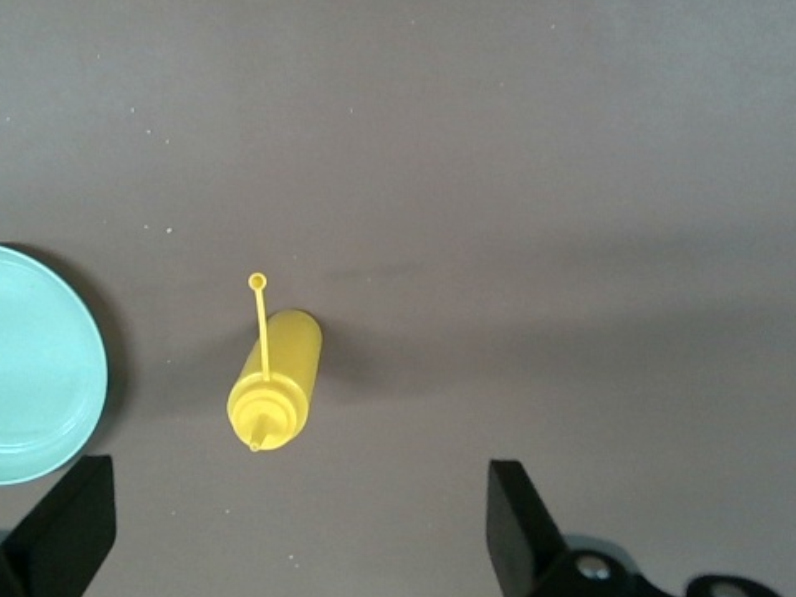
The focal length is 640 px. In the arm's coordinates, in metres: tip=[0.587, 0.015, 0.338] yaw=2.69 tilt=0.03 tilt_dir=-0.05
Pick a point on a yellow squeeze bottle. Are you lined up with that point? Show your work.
Yellow squeeze bottle: pixel (270, 396)
Going straight down, the gripper lands at: (345, 261)
Error right in the picture ≈ -0.039 m
Error up in the picture ≈ -0.053 m
Picture right, in the arm's axes = (cos(yaw), sin(yaw)) = (cos(2.69), sin(2.69)) = (-0.900, 0.436)
Picture up, in the arm's axes = (-sin(yaw), cos(yaw)) = (-0.436, -0.900)
Move = error right × picture right + error up × picture up = -0.039 × (-0.900, 0.436) + (-0.053) × (-0.436, -0.900) = (0.058, 0.031) m
Goal = tip + move = (0.587, 0.015) + (0.058, 0.031) = (0.645, 0.046) m
Length of the move = √(0.058² + 0.031²) = 0.066 m
Lined up (within 0.02 m)? 0.066 ≥ 0.02, so no
